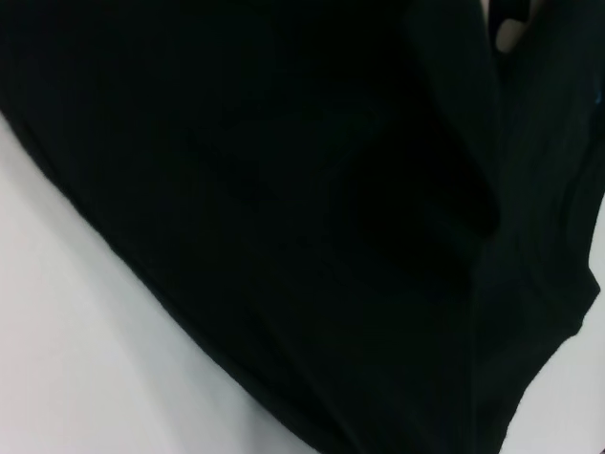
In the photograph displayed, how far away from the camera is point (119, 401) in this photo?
0.142 m

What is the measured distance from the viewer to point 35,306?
5.03 inches

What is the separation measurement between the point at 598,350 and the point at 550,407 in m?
0.051

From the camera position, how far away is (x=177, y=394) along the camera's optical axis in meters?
0.152

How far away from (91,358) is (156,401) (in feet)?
0.071

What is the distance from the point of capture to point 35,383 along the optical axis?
129mm

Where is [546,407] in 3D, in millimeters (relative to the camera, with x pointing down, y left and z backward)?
(82, -110, -268)

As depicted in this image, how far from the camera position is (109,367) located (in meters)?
0.139

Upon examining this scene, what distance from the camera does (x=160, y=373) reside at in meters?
0.148

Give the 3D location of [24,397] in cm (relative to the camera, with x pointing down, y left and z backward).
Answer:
(3.7, 6.1, -12.8)

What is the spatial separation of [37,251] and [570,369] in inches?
9.78

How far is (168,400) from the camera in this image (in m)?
0.150

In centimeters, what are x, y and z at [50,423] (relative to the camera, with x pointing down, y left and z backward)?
(4.4, 5.7, -13.1)

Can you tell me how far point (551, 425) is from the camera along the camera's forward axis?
0.273 m

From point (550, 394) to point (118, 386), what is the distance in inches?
8.12

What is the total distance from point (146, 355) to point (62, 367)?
20mm

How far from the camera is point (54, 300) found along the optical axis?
13.0 cm

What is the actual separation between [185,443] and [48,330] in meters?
0.049
